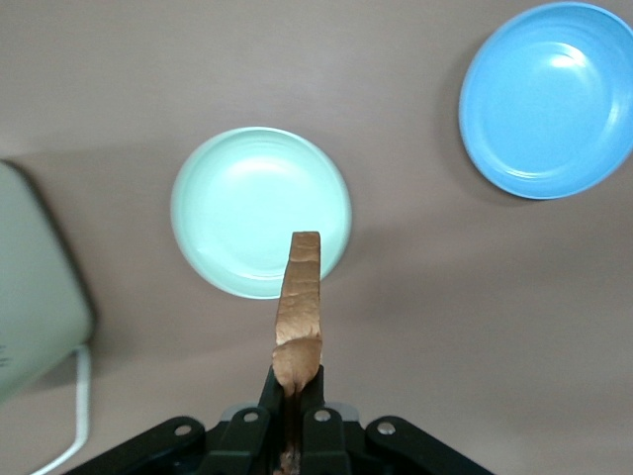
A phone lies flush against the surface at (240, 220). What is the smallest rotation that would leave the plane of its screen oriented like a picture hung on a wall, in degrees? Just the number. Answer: 89
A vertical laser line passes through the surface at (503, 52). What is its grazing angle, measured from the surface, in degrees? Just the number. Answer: 67
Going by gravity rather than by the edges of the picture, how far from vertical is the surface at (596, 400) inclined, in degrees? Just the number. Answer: 90
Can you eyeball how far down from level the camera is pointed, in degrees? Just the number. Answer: 77
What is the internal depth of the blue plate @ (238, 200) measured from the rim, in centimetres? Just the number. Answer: 1.6
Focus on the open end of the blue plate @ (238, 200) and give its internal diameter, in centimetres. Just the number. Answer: 18.8
